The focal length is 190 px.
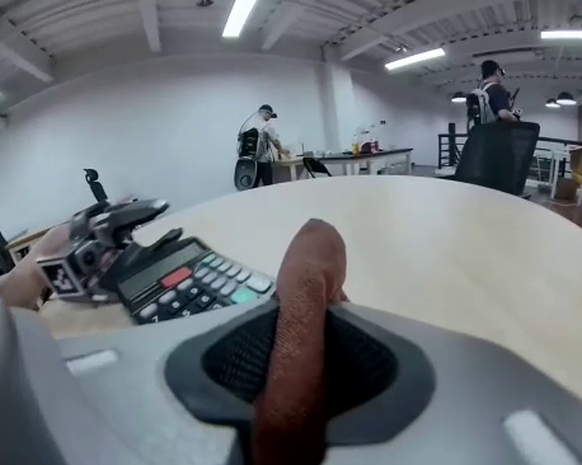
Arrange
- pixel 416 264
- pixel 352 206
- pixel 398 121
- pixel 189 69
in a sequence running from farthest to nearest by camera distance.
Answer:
pixel 398 121 > pixel 189 69 > pixel 352 206 > pixel 416 264

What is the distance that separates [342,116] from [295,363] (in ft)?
13.607

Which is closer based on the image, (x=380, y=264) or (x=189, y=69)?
(x=380, y=264)

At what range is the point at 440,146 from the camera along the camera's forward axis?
3549mm

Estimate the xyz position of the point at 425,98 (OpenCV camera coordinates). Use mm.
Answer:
(4377, -4266, 4459)

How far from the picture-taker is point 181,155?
2599 millimetres

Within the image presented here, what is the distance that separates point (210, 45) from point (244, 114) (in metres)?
1.350

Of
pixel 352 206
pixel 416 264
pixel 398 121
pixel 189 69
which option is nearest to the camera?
pixel 416 264

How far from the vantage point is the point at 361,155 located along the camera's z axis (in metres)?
1.685

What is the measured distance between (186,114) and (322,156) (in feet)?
7.290

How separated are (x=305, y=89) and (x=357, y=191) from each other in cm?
365.7

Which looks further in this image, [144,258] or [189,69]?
[189,69]

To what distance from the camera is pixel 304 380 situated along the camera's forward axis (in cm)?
8.8

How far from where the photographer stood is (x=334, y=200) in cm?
49.7

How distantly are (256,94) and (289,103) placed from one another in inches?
25.35

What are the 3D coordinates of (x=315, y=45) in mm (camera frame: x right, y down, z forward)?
(452, -3720, 2738)

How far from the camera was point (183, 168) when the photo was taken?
8.803 ft

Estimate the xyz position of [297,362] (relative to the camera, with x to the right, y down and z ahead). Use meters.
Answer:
(0.003, 0.065, 0.088)

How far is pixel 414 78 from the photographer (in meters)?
4.110

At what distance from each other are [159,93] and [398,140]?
5.635m

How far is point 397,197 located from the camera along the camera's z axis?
0.442 meters

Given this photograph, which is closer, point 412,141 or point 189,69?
point 189,69

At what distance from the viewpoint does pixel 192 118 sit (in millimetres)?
2481
